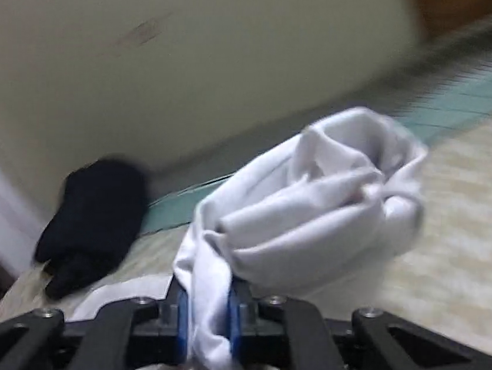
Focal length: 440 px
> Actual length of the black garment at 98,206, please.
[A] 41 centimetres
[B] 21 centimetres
[B]
